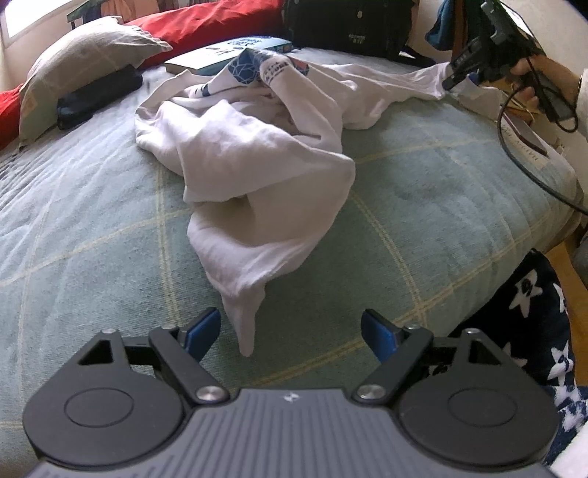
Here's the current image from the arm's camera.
### Which one is farther, camera-wise: the white T-shirt @ [250, 154] or the surface at [185, 281]?
The surface at [185, 281], by depth.

### Which one is less deep in the scene, the surface at [346, 21] or the green checked bedspread @ [91, 220]?
Closer: the green checked bedspread @ [91, 220]

### I want to know how far the surface at [117, 67] is from the camera.
440 mm from the camera.

### Range to the surface at [113, 183]?
Somewhere near 241 mm.

